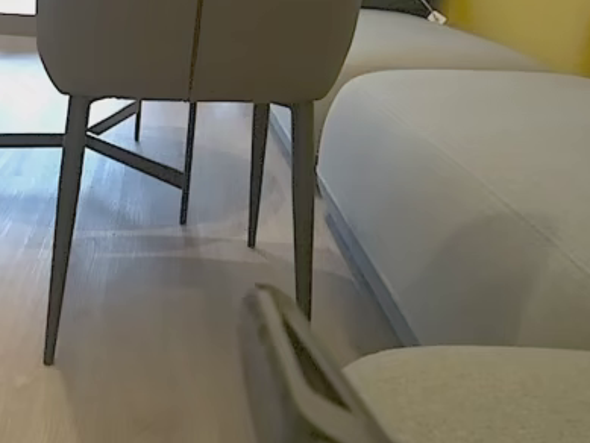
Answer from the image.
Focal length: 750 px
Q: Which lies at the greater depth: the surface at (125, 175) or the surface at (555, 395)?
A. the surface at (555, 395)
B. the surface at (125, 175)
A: B
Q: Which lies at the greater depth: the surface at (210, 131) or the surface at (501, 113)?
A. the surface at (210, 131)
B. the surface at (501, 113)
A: A
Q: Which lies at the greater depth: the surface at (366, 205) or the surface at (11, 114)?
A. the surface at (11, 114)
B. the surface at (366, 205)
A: A
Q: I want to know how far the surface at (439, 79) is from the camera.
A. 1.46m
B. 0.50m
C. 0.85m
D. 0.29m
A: A
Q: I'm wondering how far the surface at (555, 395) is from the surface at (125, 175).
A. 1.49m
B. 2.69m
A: A
